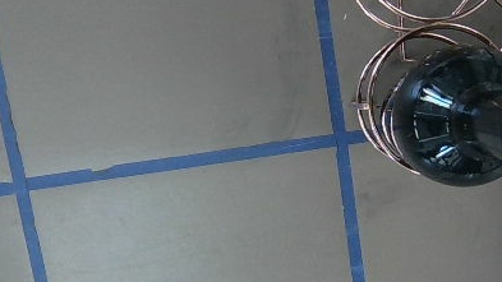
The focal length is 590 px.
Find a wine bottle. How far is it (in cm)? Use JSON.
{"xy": [469, 118], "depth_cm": 25.7}
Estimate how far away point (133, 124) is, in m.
0.441
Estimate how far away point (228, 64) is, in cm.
43.7
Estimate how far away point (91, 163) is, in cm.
44.5
